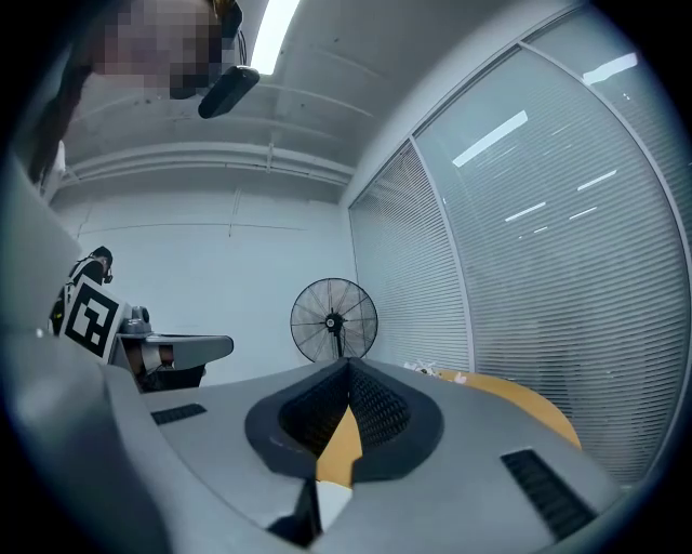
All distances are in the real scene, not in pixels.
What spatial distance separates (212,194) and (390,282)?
2.298m

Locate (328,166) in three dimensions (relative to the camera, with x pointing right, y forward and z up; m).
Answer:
(-0.237, 1.690, 1.306)

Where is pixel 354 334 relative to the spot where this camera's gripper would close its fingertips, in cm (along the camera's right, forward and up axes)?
(5.7, 126.9, -44.6)

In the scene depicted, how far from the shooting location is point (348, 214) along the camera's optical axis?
1.952 m

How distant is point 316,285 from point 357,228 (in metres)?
0.796

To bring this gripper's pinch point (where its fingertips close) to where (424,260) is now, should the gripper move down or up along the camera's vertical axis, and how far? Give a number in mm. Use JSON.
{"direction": "up", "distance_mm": 168}

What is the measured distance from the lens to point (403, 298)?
117.5cm

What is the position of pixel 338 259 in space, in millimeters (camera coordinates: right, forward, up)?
(-114, 1961, 223)

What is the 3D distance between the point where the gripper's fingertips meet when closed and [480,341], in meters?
0.928

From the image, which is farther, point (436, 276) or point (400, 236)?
point (400, 236)

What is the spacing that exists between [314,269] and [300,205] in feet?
2.974

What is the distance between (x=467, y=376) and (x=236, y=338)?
1807 millimetres

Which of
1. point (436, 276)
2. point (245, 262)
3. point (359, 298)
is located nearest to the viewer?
point (436, 276)

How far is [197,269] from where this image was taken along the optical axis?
4.341 feet

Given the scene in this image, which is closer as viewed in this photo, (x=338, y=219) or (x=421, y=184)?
(x=421, y=184)

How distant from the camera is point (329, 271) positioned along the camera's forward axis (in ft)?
6.160

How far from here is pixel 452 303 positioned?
83.5cm

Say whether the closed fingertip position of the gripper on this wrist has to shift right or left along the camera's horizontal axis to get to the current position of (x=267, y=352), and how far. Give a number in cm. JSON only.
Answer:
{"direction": "left", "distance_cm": 78.4}

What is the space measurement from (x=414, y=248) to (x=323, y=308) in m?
0.918

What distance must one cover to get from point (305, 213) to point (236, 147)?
108.9 centimetres

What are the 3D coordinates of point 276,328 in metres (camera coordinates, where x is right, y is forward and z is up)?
(-0.719, 1.514, -0.507)

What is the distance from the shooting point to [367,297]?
137.5cm

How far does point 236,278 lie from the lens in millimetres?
1474

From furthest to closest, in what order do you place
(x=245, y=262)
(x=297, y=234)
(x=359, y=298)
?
1. (x=297, y=234)
2. (x=245, y=262)
3. (x=359, y=298)

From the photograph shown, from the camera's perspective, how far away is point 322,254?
1903 millimetres

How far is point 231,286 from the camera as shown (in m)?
1.438

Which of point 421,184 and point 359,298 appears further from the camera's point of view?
point 359,298
